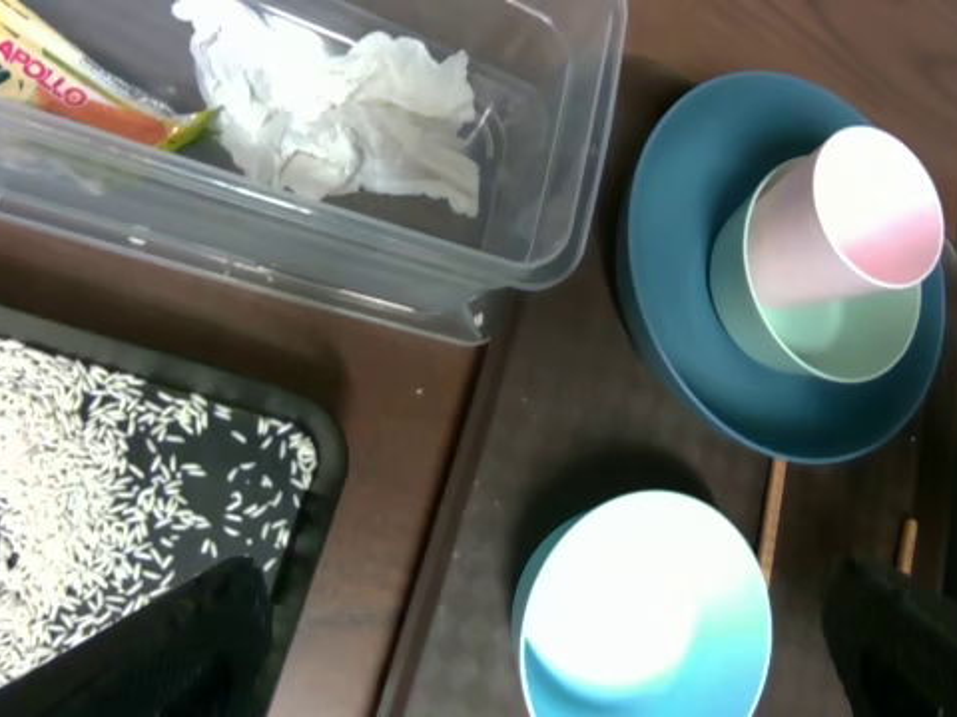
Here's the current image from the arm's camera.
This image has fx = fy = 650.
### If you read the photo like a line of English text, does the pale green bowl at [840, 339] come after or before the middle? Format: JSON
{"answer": "after"}

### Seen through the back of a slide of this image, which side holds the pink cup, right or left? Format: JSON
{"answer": "left"}

